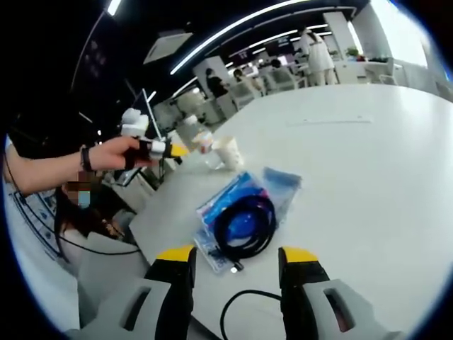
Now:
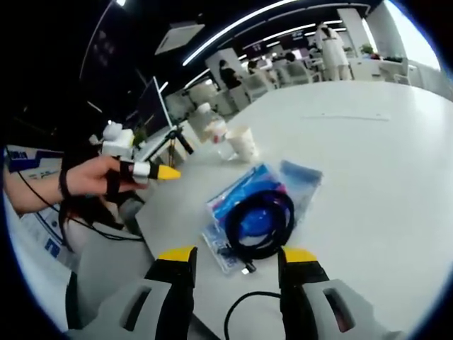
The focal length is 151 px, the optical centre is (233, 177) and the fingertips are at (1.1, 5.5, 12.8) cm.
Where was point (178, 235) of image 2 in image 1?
[171, 240]
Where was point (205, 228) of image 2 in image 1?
[196, 232]
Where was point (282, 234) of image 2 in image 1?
[265, 234]
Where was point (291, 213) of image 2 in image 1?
[272, 215]
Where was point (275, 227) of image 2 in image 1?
[259, 229]
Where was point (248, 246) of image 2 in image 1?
[235, 247]
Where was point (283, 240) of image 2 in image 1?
[266, 240]
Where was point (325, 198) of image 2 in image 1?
[306, 201]
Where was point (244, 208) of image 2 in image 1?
[231, 213]
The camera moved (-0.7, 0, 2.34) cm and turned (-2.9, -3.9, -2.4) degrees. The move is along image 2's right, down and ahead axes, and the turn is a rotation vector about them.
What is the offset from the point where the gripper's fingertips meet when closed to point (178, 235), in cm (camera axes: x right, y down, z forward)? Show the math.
Match in image 1: (171, 240)
Lens distortion: too large to triangulate
Depth ≈ 29.7 cm
Right of the camera ≈ -12.1 cm
Down from the camera ≈ 12.8 cm
Offset = (right, down, depth) − fingertips = (-12.1, 12.8, 29.7) − (1.1, 5.5, 12.8) = (-13.2, 7.3, 16.9) cm
Is that point where the fingertips would close? no
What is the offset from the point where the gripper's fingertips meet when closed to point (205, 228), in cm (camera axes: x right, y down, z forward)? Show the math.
Match in image 1: (196, 232)
Lens distortion: small
Without the rotation = (196, 232) rotated by (2.9, 3.9, 2.4) degrees = (205, 221)
Disparity in y = 221 − 228 = -7 px, too small to triangulate
Depth ≈ 24.9 cm
Right of the camera ≈ -4.8 cm
Down from the camera ≈ 8.9 cm
Offset = (right, down, depth) − fingertips = (-4.8, 8.9, 24.9) − (1.1, 5.5, 12.8) = (-5.9, 3.4, 12.1) cm
Is that point where the fingertips would close? no
